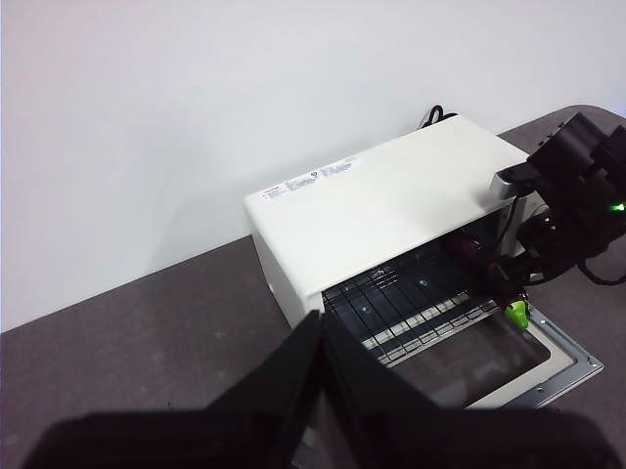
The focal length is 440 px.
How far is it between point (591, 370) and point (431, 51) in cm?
58.6

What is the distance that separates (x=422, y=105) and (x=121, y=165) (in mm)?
560

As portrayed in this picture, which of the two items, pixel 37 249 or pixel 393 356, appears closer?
pixel 393 356

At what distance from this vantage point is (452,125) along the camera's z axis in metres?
0.670

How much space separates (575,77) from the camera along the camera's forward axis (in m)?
1.018

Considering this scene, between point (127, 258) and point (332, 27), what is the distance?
52.4cm

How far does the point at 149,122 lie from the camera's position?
67.1 cm

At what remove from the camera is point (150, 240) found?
2.583ft

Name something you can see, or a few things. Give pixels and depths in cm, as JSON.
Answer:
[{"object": "oven", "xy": [382, 205], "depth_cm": 55.0}, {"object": "eggplant", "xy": [464, 249], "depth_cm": 57.6}]

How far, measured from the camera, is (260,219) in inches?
22.27

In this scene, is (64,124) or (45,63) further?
(64,124)

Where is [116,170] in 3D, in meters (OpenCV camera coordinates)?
(-0.315, -0.101, 0.692)

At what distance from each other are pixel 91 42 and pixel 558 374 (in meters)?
0.713

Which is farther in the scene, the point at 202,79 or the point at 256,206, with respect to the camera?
the point at 202,79

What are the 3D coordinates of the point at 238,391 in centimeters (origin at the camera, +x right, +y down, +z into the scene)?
(-1.6, 3.0, 8.5)

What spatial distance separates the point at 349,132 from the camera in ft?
2.751

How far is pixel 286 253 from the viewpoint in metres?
0.509

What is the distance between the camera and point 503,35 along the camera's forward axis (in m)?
0.862
